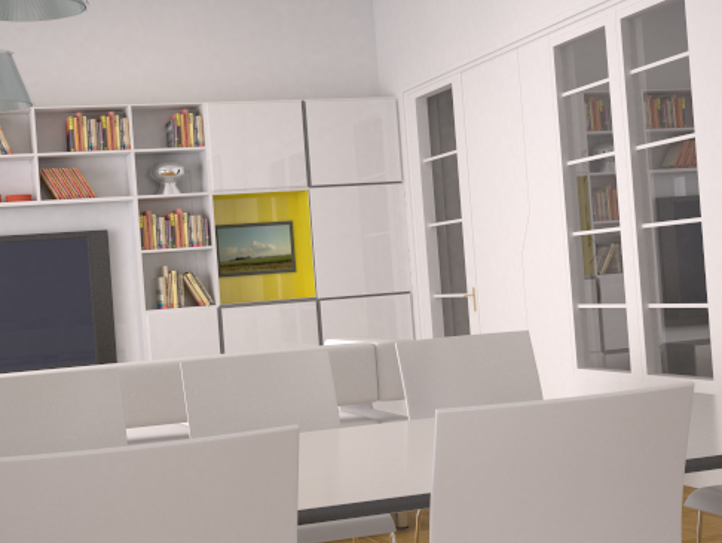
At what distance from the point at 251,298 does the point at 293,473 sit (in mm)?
7839

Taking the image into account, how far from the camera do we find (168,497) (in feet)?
6.40

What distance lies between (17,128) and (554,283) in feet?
13.4

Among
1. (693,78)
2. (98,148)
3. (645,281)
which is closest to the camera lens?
(693,78)

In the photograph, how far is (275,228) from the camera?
9.91 meters

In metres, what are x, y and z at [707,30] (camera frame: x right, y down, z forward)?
(1.60, -1.11, 6.07)

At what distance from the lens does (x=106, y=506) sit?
1923 mm

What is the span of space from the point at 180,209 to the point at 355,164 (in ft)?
4.43

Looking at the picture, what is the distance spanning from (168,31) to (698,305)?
16.4ft

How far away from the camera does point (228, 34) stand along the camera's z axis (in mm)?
9932

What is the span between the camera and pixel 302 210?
9.89 meters

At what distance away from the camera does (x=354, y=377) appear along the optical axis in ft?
18.9

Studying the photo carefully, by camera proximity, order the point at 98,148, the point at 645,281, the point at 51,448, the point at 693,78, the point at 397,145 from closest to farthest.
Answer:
1. the point at 51,448
2. the point at 693,78
3. the point at 645,281
4. the point at 98,148
5. the point at 397,145

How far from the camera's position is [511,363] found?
14.3 ft

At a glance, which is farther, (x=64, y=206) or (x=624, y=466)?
(x=64, y=206)

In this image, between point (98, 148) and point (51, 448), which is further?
point (98, 148)

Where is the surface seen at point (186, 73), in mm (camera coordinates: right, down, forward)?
(-1305, -1477, 9827)

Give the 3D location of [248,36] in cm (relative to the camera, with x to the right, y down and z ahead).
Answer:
(-85, -178, 999)

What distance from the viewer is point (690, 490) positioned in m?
6.38

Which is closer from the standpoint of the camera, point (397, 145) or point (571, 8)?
point (571, 8)

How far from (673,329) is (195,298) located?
4.06 m

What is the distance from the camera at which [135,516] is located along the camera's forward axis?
194cm

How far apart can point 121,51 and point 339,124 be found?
1693mm
